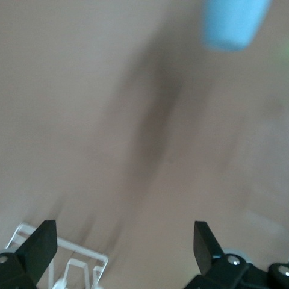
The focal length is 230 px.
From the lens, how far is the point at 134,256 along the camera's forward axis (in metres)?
0.602

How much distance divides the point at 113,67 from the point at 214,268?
1.890 feet

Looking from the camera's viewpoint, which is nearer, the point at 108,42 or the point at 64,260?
the point at 64,260

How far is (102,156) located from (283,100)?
60.3 cm

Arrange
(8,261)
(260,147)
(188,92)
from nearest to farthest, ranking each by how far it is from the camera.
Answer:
1. (8,261)
2. (188,92)
3. (260,147)

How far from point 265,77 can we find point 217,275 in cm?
78.4

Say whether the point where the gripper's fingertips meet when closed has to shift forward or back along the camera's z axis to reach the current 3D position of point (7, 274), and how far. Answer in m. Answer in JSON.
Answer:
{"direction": "back", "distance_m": 0.073}

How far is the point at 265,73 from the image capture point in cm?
74.1

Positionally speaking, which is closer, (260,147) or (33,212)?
(33,212)

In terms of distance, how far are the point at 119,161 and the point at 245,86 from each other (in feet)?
1.472

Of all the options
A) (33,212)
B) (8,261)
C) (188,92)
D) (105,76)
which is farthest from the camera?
(188,92)

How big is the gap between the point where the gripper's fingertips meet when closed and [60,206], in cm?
44.5

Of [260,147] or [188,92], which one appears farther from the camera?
[260,147]

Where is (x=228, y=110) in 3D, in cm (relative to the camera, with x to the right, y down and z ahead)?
(24.9, -10.1, 69.8)

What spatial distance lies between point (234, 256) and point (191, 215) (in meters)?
0.572

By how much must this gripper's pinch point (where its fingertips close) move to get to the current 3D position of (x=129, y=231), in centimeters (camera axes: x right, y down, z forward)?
(-2.5, 16.4, 43.8)

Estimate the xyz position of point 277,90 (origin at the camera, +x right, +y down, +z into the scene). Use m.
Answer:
(0.426, -0.172, 0.752)

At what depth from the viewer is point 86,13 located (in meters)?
0.592

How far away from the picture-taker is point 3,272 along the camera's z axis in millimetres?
94

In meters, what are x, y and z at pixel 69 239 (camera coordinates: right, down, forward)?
(-0.183, 0.231, 0.560)

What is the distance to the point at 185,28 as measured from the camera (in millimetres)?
668

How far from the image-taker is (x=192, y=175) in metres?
0.657

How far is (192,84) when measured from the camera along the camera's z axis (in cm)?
66.8

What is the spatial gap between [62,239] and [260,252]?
583 millimetres

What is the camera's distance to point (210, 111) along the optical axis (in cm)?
68.1

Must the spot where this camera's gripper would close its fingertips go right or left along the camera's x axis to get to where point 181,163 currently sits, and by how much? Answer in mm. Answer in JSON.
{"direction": "right", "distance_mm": 118}

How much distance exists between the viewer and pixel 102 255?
580mm
